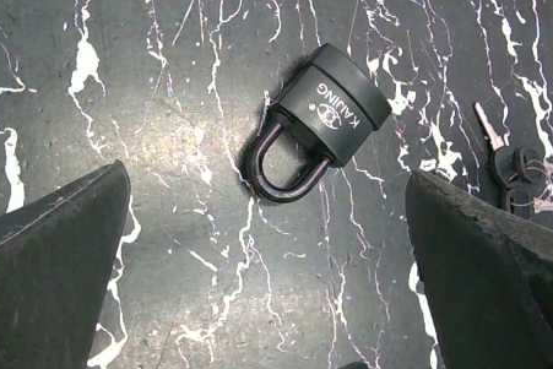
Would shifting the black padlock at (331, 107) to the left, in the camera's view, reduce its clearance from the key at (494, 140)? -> No
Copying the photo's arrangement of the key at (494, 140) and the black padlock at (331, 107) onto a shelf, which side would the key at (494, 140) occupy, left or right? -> Right
